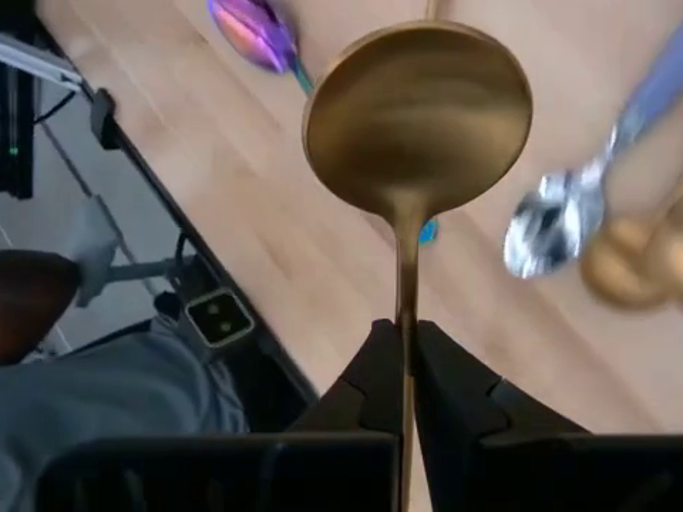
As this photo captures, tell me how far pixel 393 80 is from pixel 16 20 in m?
0.596

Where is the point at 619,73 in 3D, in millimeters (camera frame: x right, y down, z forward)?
(110, -72, 175)

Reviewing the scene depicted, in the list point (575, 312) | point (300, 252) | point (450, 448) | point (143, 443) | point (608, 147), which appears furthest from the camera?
point (300, 252)

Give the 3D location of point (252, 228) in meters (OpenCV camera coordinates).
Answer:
(-0.069, -0.022, 0.365)

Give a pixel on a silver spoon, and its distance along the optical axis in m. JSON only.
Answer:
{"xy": [551, 235], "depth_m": 0.196}

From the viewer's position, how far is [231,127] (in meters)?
0.348

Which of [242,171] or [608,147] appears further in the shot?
[242,171]

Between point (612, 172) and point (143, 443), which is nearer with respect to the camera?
point (143, 443)

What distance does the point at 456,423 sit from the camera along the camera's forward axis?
0.071 m

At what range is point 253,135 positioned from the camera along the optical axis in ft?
1.094

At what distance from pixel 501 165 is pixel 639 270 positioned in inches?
4.73

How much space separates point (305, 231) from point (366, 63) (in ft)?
0.793

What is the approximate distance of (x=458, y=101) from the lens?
8.7 cm

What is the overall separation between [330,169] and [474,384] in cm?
5.0

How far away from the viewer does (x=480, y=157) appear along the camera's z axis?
9.1 cm

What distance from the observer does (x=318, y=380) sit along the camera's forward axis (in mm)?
362

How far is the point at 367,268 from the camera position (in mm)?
294

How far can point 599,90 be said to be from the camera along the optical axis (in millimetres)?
181
